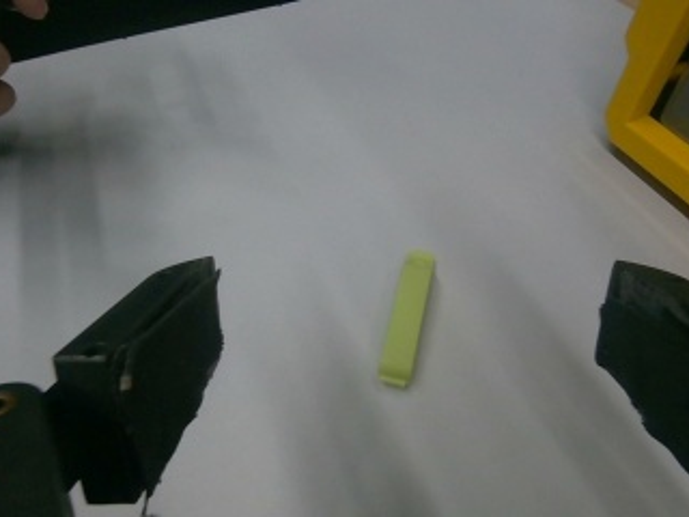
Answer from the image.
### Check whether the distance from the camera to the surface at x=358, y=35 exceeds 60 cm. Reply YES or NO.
NO

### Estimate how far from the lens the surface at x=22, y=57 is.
Roughly 35.2 cm

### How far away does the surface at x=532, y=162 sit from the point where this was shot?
Roughly 26.1 cm

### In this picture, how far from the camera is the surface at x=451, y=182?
Roughly 25.4 cm

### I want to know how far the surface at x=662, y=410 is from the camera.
Roughly 7.6 cm

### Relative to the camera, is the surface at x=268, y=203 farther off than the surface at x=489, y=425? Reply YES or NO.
YES

